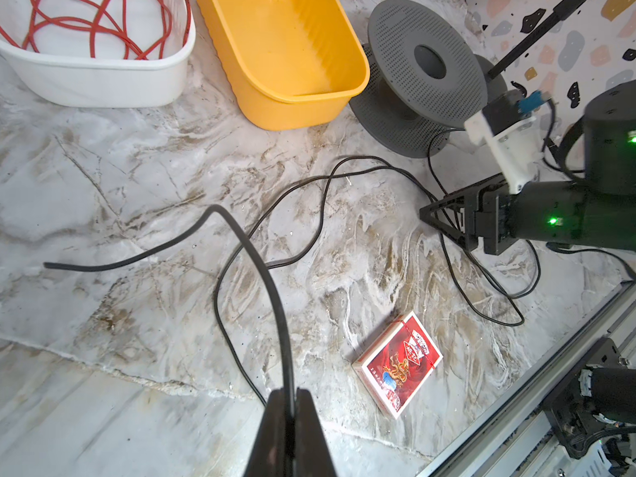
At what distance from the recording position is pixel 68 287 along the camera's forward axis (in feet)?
0.690

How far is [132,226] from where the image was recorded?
244mm

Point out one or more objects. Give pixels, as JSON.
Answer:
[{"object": "long black cable", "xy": [267, 284]}]

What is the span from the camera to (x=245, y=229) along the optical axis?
0.288 m

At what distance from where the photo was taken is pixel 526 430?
14.39 inches

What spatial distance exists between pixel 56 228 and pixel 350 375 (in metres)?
0.299

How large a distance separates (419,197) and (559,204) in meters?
0.154

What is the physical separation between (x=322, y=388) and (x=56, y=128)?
34.1cm

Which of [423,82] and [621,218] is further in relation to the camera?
[423,82]

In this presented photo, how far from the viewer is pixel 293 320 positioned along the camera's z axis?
0.919ft

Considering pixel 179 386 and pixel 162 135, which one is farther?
pixel 162 135

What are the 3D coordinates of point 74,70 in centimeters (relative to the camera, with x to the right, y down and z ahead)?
(-19.7, -12.6, 21.5)

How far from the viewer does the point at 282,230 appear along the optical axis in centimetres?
30.6

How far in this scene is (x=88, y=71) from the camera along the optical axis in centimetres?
21.8

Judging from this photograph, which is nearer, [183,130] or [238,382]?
[238,382]

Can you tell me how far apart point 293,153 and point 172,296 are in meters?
0.204

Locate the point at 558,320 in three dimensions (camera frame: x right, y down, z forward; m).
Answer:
(0.360, 0.117, 0.452)

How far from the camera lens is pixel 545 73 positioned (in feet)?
2.098
